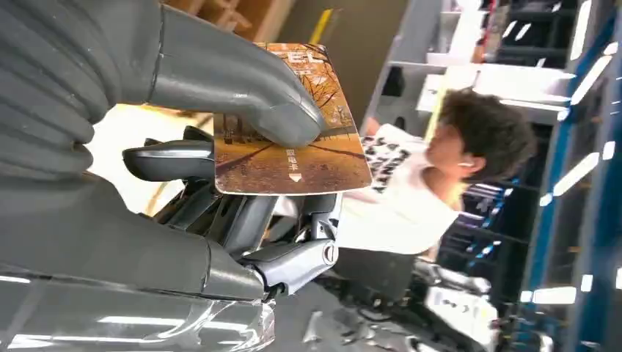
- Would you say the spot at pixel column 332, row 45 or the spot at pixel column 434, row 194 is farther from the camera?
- I think the spot at pixel column 434, row 194.
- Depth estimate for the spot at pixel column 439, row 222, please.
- 897 mm, roughly.
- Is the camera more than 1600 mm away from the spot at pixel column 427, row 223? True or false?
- false
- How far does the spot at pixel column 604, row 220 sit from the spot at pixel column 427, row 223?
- That's roughly 3491 mm.
